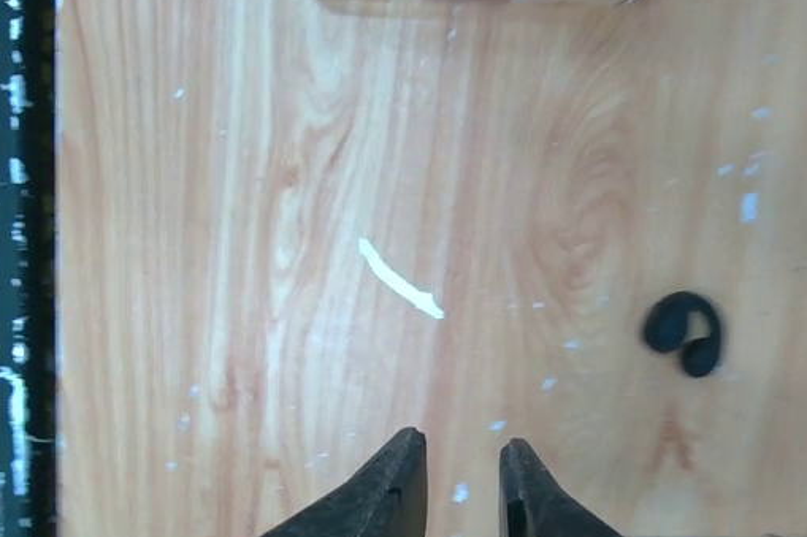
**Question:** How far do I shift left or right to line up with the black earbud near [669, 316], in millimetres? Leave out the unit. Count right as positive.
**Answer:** 61

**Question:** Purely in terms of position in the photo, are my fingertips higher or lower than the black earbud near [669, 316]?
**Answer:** lower

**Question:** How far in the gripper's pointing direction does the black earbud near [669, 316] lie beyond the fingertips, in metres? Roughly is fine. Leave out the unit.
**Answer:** 0.06

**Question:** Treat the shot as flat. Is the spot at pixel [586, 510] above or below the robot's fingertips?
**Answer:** below

